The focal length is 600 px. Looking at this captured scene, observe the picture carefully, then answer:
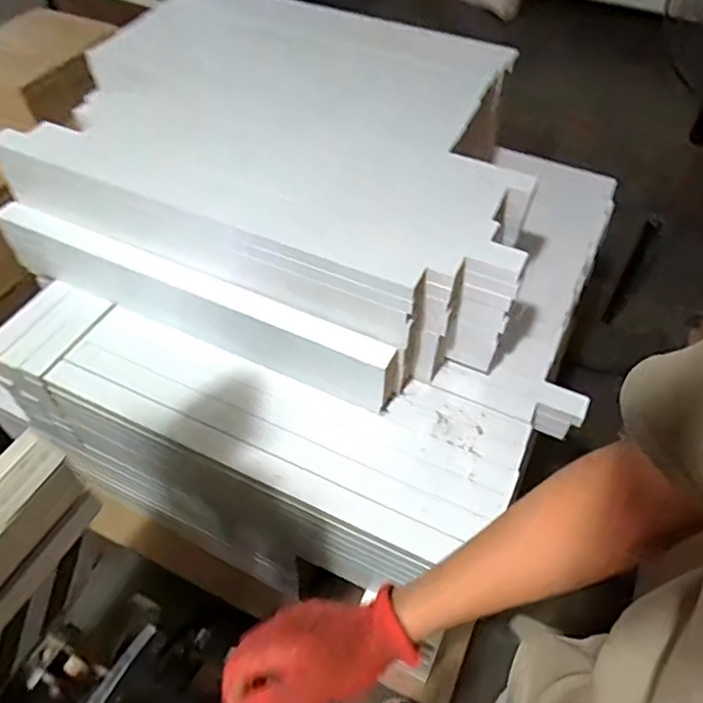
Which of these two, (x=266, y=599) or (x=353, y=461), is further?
(x=266, y=599)

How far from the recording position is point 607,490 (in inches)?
16.79

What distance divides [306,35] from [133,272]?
0.655 m

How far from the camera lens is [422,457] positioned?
2.992 ft

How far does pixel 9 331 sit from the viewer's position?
1.056 m

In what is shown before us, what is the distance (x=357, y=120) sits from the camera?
124.6 centimetres

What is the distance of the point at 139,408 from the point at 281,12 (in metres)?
0.921

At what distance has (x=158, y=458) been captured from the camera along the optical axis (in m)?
1.029

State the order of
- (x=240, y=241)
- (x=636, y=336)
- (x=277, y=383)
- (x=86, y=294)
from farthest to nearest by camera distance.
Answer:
(x=636, y=336), (x=86, y=294), (x=277, y=383), (x=240, y=241)

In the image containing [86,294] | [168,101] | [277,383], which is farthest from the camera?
[168,101]

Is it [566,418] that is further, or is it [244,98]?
[244,98]

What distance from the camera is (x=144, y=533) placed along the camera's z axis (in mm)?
1319

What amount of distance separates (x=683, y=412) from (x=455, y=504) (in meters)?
0.614

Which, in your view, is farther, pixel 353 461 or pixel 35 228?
pixel 35 228

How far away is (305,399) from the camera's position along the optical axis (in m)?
0.992

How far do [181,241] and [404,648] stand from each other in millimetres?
735

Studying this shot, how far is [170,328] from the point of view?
1.081 metres

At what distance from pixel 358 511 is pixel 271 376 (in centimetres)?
28.1

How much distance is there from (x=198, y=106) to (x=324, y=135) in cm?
27.7

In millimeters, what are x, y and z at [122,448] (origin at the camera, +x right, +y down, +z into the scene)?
(-413, 174, 1086)

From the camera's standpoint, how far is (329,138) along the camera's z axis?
1.284 metres

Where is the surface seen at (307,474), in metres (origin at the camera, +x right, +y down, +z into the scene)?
(-0.066, 0.186, 0.903)

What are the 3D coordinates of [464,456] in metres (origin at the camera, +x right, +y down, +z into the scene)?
(0.175, 0.162, 0.920)
